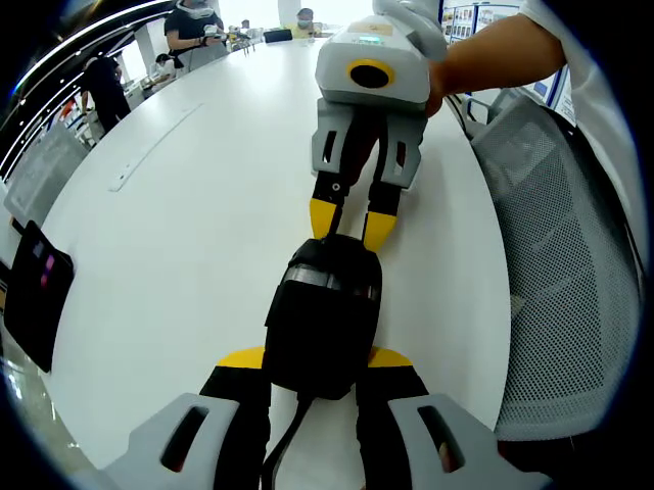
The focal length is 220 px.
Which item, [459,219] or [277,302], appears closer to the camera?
[277,302]

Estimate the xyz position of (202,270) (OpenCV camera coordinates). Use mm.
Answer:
(-110, 21, 178)

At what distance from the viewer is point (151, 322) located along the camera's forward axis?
15.1 cm

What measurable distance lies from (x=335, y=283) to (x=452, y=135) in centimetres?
37.5

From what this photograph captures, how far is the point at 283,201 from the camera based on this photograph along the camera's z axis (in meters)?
0.215

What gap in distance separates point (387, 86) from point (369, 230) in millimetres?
106

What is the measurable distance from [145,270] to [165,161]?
0.205m

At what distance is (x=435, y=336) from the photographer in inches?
5.78

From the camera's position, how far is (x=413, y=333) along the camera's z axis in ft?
0.491

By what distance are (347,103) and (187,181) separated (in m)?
0.225

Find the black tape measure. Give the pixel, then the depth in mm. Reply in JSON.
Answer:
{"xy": [325, 307], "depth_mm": 76}

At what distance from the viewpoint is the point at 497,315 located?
5.94 inches

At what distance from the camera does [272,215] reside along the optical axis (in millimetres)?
206

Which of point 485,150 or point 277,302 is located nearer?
point 277,302

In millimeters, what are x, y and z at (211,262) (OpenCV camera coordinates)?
(-102, 14, 182)

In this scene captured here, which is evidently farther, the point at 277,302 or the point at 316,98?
the point at 316,98

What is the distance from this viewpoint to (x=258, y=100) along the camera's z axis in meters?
0.357

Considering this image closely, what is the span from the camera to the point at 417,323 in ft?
0.503
